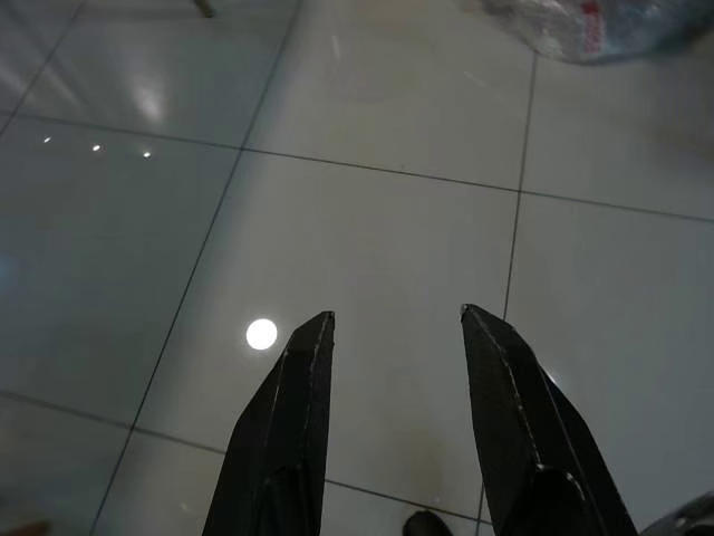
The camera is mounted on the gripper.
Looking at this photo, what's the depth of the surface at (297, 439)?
roughly 7.1 centimetres
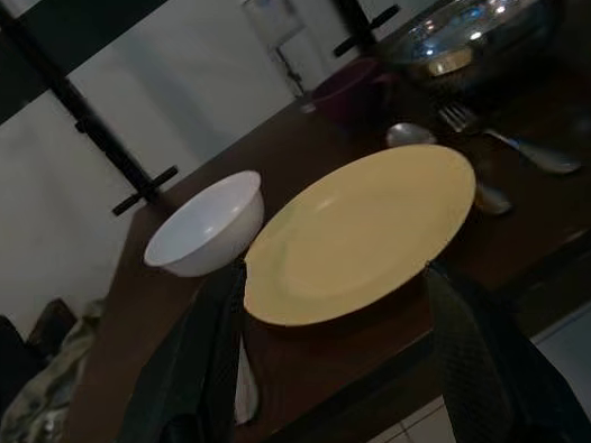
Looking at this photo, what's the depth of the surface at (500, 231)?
roughly 28.4 centimetres
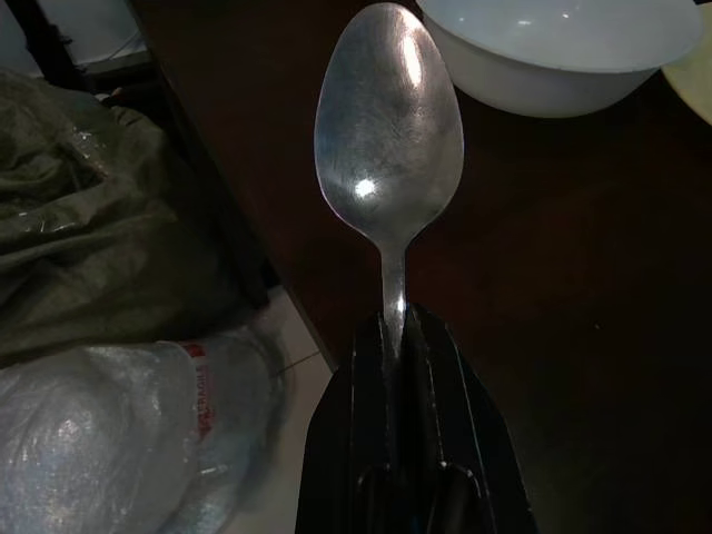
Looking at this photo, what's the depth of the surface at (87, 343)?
roughly 61.3 centimetres
